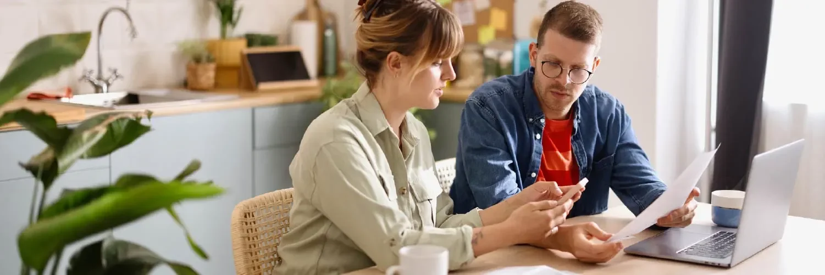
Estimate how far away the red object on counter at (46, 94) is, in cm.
295.5
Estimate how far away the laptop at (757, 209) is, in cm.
159.5
